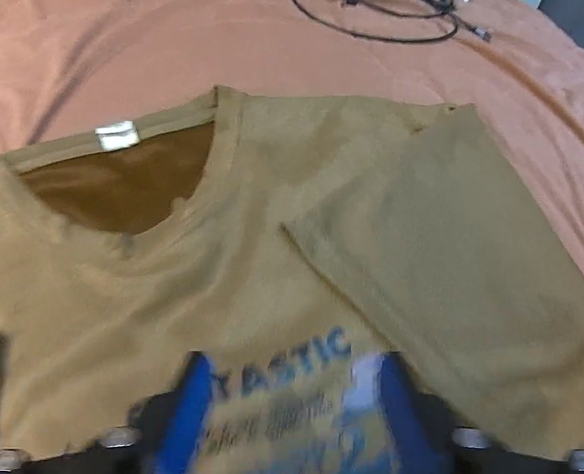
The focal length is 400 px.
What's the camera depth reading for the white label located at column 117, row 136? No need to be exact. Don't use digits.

twenty-five centimetres

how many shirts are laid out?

just one

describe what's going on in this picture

a gripper is held over a brownish-olive shirt with blue lettering, which is lying with a sleeve folded over on a pinkish cloth.

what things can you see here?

a shirt with printing on it, a pinkish cloth under it, a dark cable and the gripper's two fingers.

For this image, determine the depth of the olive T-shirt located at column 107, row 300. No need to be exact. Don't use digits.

nineteen centimetres

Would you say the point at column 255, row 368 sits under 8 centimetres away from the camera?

no

